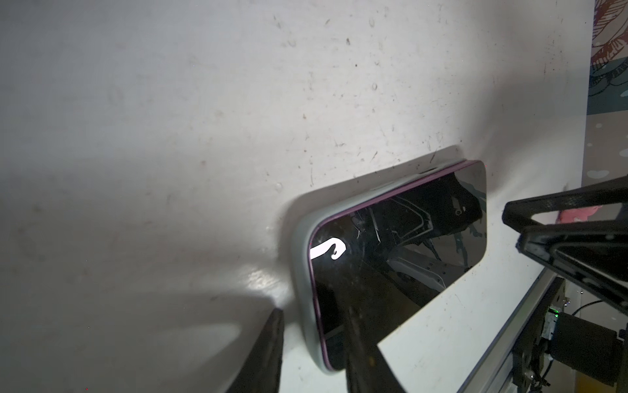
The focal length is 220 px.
Operator: How much further along its pointing direction must the tool tip go to reach the level of the grey phone case at [300, 271], in centimetres? Return JSON.
Robot: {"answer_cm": 0.7}
Operator: How far left or right should I steer the arm to line up with the grey phone case at [300, 271], in centimetres? Return JSON. Positive means left.
Robot: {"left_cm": 0.4}
Operator: Check the wrist cam and decide if the hand goes up or down to aim at the grey phone case at [300, 271]. Return JSON.
Robot: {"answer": "up"}
